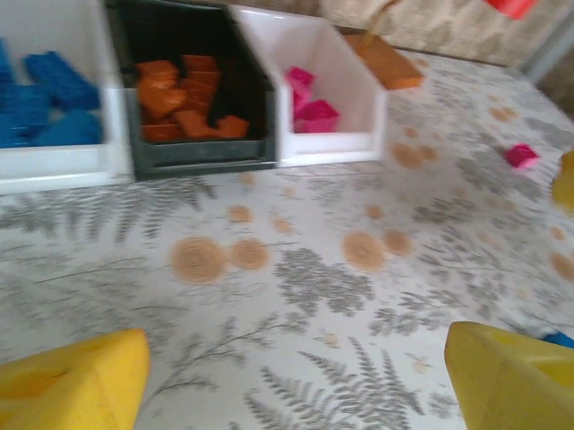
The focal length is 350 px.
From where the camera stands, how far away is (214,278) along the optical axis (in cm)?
26.0

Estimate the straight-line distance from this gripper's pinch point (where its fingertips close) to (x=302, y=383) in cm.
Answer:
16.1

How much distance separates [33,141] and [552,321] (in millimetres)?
475

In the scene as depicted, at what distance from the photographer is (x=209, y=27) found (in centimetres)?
35.7

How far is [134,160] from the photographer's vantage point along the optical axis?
0.839 ft

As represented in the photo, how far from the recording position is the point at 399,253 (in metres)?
0.33

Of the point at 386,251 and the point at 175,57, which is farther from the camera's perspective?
the point at 175,57

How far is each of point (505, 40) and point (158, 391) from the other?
86.2 cm

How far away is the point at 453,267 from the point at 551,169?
32.9 cm

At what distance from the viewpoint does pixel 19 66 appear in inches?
12.10

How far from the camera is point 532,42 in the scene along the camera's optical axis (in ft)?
2.42

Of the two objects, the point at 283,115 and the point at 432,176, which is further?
the point at 432,176

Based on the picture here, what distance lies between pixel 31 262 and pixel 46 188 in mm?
50

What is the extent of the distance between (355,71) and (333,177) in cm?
11.4

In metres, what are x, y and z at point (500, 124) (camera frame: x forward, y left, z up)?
(0.574, -0.350, 0.152)

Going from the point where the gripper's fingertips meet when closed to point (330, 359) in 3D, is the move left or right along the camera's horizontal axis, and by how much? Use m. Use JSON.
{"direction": "right", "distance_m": 0.027}

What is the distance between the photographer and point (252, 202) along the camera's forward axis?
0.31m

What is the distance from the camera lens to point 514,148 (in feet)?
1.62

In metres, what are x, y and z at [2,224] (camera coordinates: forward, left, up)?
(0.236, 0.196, -0.006)

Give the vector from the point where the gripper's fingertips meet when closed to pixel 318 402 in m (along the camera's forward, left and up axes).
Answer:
(0.136, -0.017, -0.089)

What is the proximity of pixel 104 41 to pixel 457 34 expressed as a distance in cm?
65.0

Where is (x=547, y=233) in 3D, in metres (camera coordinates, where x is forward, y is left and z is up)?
(0.425, -0.317, -0.022)

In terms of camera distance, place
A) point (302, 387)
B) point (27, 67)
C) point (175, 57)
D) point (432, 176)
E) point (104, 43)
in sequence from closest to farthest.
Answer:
point (302, 387) → point (104, 43) → point (27, 67) → point (175, 57) → point (432, 176)

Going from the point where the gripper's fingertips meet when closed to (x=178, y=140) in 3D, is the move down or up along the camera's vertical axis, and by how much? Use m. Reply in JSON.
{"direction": "up", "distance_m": 0.093}

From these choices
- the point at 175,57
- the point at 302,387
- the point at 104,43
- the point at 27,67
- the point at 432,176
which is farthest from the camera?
the point at 432,176

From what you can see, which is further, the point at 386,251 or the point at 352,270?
the point at 386,251

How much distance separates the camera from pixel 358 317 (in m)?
0.28
